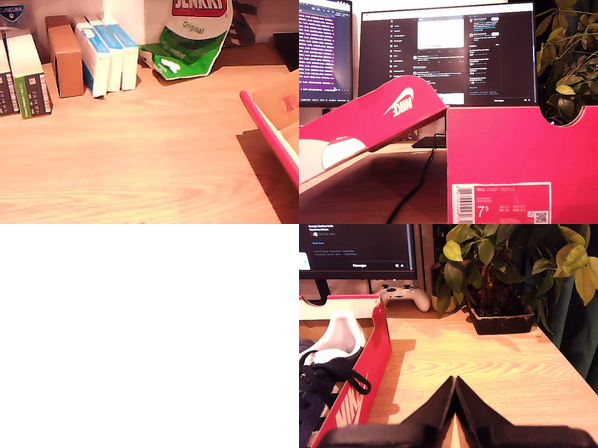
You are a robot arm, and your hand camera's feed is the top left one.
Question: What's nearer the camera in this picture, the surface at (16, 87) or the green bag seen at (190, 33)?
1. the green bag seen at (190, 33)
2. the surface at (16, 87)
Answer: 2

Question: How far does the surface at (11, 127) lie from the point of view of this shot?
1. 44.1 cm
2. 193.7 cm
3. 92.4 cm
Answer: 1

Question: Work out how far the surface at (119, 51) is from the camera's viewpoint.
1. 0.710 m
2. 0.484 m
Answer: 2

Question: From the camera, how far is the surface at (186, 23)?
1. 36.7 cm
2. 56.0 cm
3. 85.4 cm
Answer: 2

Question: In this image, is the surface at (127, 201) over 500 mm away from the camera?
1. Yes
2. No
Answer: 2

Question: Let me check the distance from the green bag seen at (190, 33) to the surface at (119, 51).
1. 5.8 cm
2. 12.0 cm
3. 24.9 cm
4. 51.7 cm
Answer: 2

